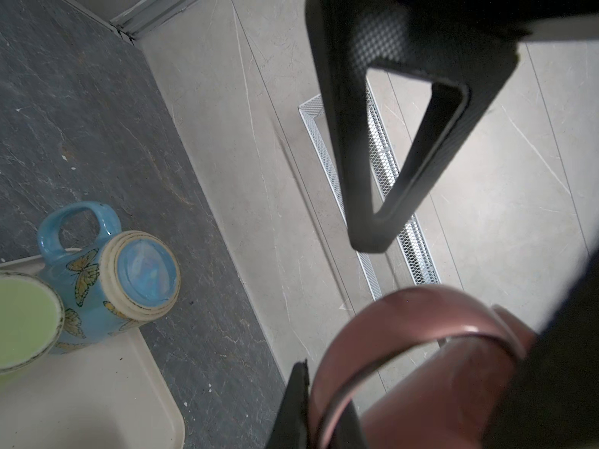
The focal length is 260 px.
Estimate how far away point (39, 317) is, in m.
0.17
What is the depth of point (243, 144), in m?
0.61
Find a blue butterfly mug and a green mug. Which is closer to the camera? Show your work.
Blue butterfly mug: pixel (115, 282), depth ≈ 21.6 cm
Green mug: pixel (16, 307), depth ≈ 16.2 cm
Comparison: 16.2 < 21.6
Answer: green mug
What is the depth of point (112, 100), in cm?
43.9
